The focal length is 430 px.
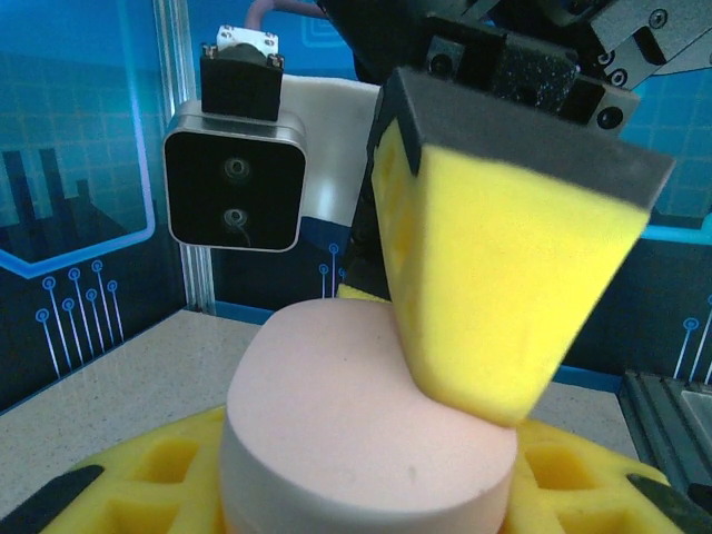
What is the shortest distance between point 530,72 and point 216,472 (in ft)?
0.34

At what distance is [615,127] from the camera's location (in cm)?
11.1

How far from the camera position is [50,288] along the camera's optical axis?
57.0cm

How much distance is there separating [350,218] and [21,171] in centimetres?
55.3

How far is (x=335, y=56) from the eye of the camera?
62.1 centimetres

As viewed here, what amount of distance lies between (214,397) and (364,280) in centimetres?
48.0

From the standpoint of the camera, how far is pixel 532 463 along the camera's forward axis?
6.8 centimetres

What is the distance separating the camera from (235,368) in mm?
609

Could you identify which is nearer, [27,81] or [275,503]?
[275,503]

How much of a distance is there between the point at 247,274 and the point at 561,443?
30.28 inches

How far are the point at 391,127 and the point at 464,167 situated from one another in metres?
0.03

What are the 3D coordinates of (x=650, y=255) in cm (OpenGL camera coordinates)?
(38.3, 1.4, -55.8)

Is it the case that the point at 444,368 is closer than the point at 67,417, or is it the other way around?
the point at 444,368

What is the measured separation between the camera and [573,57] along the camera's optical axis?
0.10 metres

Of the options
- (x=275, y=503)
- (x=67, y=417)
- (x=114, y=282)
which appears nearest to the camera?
(x=275, y=503)

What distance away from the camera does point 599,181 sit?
0.07 meters

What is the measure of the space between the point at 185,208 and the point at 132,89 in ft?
2.08

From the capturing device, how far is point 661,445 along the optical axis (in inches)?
18.57

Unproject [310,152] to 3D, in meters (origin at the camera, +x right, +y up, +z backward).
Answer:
(-0.015, 0.038, -0.143)

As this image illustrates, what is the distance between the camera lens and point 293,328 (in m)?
0.07

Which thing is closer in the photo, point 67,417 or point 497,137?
point 497,137

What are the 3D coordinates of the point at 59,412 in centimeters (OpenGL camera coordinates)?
(-35.6, -17.5, -51.4)

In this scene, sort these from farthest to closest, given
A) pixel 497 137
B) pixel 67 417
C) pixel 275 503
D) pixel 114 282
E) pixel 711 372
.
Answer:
pixel 114 282 → pixel 711 372 → pixel 67 417 → pixel 497 137 → pixel 275 503
